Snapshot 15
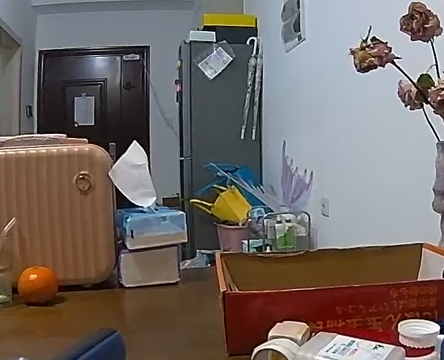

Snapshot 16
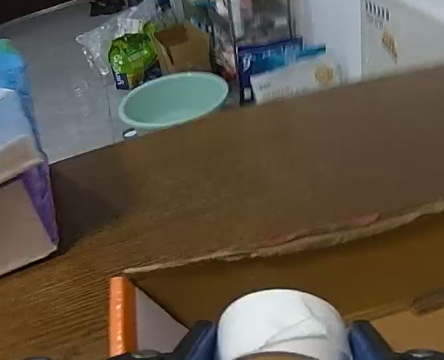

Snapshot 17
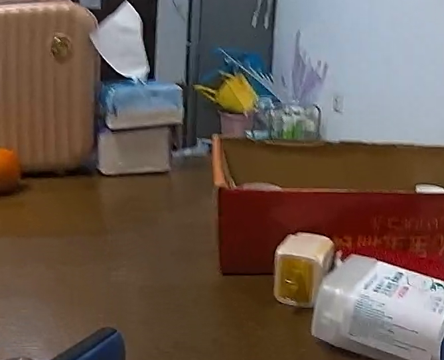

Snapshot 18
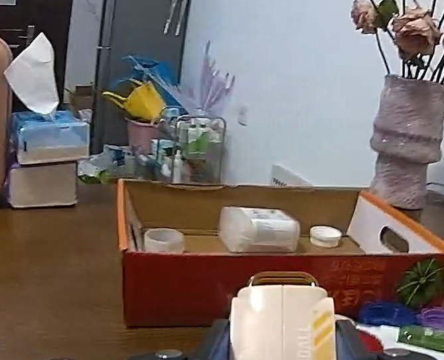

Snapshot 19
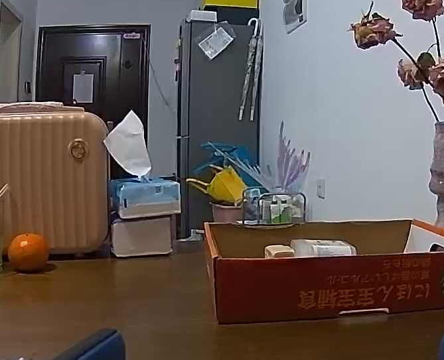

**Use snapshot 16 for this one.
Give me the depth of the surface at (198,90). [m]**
1.86 m

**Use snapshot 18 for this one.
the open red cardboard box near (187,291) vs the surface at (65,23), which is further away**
The surface at (65,23)

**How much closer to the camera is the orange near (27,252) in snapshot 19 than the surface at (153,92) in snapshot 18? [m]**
2.18 m

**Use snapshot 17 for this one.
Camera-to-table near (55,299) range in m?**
0.34 m

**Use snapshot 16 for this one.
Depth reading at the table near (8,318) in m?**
0.28 m

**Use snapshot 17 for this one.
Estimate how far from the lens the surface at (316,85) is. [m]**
2.40 m

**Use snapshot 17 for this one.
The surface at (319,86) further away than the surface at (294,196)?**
Yes

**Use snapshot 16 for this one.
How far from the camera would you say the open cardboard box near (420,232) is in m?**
0.21 m

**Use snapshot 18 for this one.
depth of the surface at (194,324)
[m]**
0.42 m

